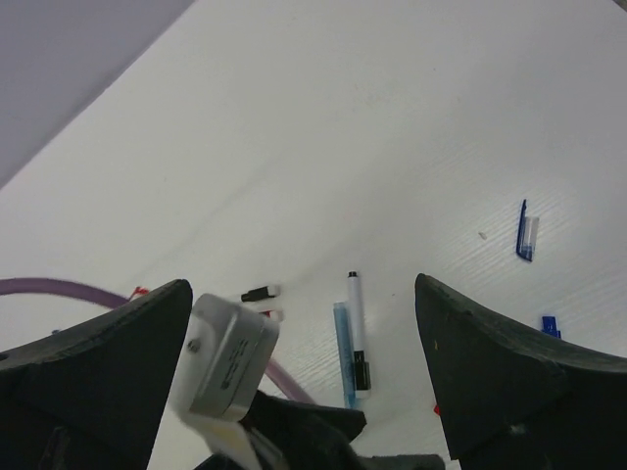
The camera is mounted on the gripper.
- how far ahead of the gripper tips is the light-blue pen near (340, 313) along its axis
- The light-blue pen near (340, 313) is 3.7 inches ahead.
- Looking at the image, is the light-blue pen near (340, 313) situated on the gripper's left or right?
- Right, I think.
